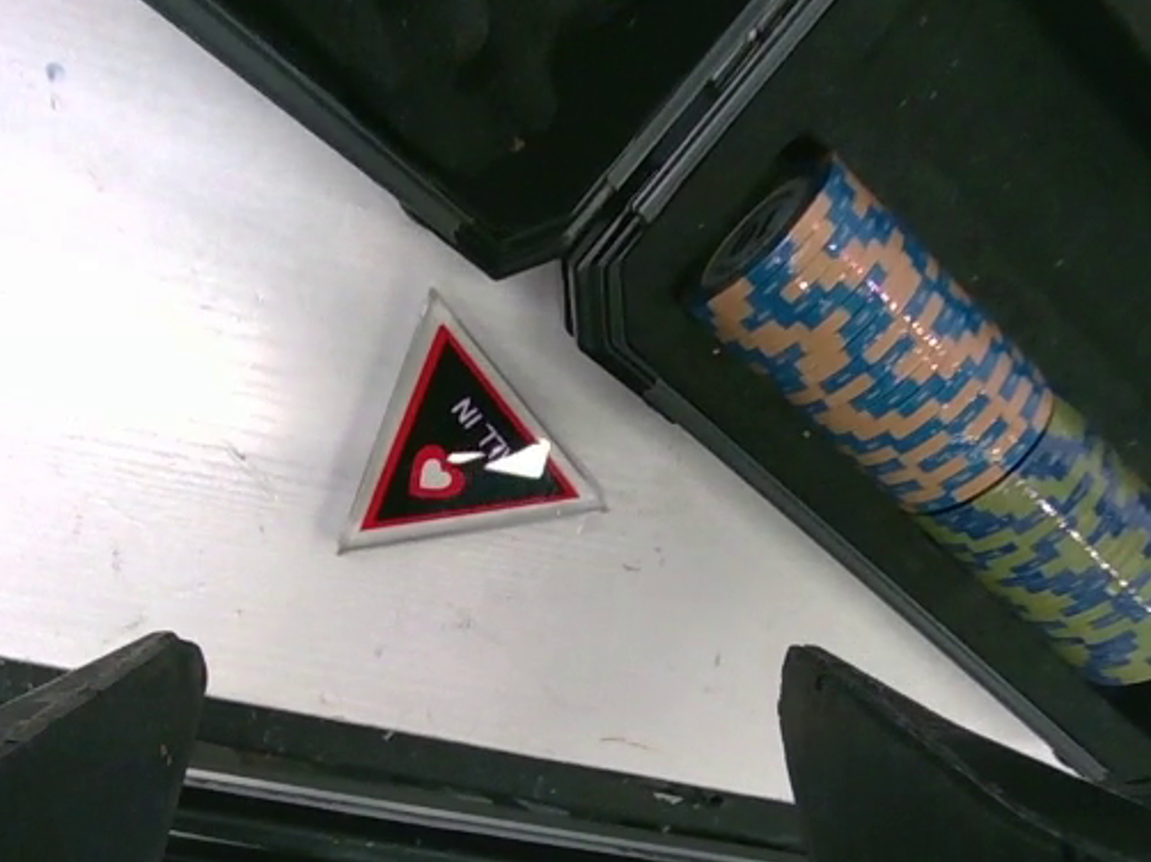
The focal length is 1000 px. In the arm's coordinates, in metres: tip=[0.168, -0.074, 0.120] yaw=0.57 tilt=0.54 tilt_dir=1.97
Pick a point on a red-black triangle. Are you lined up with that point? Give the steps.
Red-black triangle: at (462, 420)
Going straight down, the gripper lands at: (460, 462)
Offset right in the image ≈ 0.000 m
Offset up in the image ≈ 0.011 m
Image right, in the arm's axes = (cos(yaw), sin(yaw)) = (cos(0.57), sin(0.57)) = (0.842, 0.540)
Image up, in the arm's axes = (-sin(yaw), cos(yaw)) = (-0.540, 0.842)
Move = offset right × image right + offset up × image up = 0.000 × (0.842, 0.540) + 0.011 × (-0.540, 0.842) = (-0.006, 0.009) m
Goal = tip + move = (0.168, -0.074) + (-0.006, 0.009) = (0.162, -0.065) m
Length of the move = √((-0.006)² + 0.009²) = 0.011 m
Lined up (within 0.02 m)? 0.011 < 0.02, so yes
